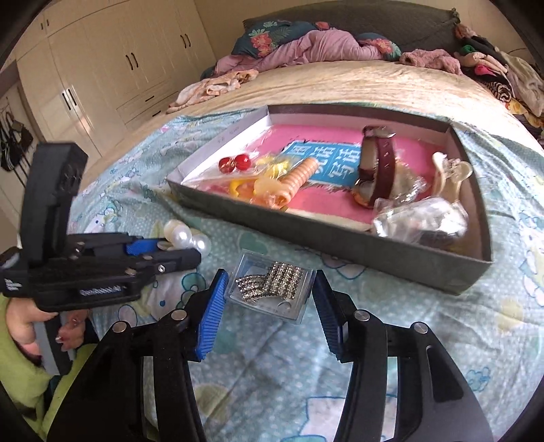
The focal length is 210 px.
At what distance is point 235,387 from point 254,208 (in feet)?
0.41

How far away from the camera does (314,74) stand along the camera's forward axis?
2.274 feet

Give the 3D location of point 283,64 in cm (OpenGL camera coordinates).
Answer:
(9.5, 110.3, -114.2)

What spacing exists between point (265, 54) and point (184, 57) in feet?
5.11

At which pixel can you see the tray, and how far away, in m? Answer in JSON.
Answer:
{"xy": [340, 245], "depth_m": 0.126}

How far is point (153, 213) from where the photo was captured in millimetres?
241

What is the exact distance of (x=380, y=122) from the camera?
239mm

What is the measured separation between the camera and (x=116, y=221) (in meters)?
0.27

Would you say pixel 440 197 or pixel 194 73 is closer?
pixel 440 197

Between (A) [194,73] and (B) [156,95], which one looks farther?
(A) [194,73]

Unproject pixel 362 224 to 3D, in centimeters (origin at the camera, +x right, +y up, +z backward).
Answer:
(7.2, -0.1, -15.2)

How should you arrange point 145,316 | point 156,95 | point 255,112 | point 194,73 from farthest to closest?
point 194,73
point 156,95
point 255,112
point 145,316

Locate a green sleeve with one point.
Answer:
(17,369)

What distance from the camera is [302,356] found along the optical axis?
0.11 meters

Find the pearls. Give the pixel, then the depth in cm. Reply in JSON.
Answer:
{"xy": [190, 238], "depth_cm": 16.6}

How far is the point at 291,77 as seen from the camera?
2.352 ft

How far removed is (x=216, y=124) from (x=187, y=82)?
2363 mm

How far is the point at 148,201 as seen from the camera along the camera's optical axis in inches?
10.29

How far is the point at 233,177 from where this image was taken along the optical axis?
0.592 ft

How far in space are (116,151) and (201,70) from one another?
85.81 inches
